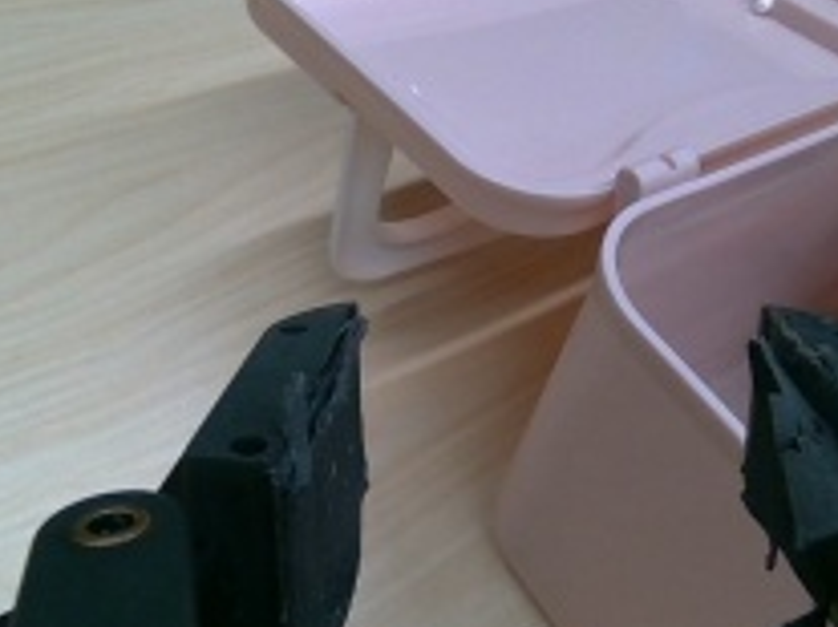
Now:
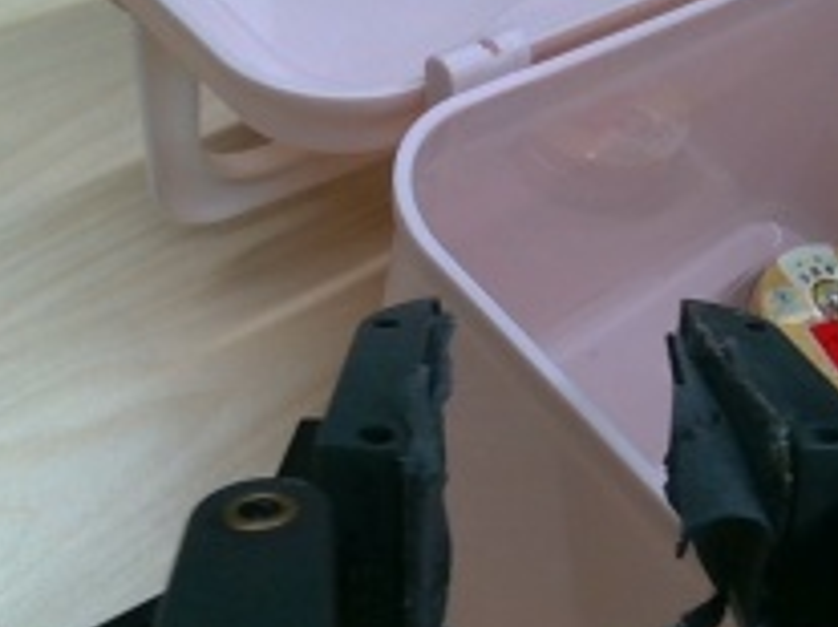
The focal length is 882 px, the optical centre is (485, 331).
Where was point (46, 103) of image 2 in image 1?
[222, 165]
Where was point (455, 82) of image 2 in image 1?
[642, 188]
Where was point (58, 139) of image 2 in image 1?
[233, 198]
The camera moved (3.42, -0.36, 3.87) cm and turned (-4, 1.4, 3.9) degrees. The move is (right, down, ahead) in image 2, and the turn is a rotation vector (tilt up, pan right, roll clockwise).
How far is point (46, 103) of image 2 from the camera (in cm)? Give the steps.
Match in image 1: (222, 165)
Lens distortion: small
Without the rotation = (222, 165) rotated by (4, -1.4, -3.9) degrees = (181, 118)
Shift in x = 181 − 46 = 135 px
Pixels from centre = 181 − 485 = -304 px
Depth = (focal length × move right − pixels from centre × move ahead) / shift = (882 × 3.42 − (-304) × 3.87) / 135 = (3016.44 − (-1176.48)) / 135 = 4192.92 / 135 = 31.1 cm
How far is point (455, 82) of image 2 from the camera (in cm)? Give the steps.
Match in image 1: (642, 188)
Lens distortion: small
Without the rotation = (642, 188) rotated by (4, -1.4, -3.9) degrees = (610, 115)
Shift in x = 610 − 455 = 155 px
Pixels from centre = 610 − 485 = 125 px
Depth = (focal length × move right − pixels from centre × move ahead) / shift = (882 × 3.42 − 125 × 3.87) / 155 = (3016.44 − 483.75) / 155 = 2532.69 / 155 = 16.3 cm
